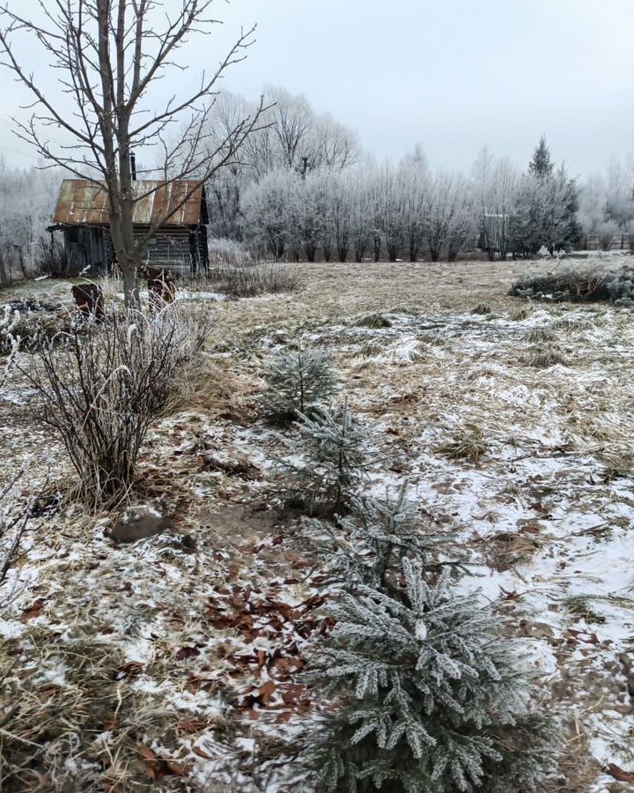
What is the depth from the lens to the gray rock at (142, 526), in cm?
280.3
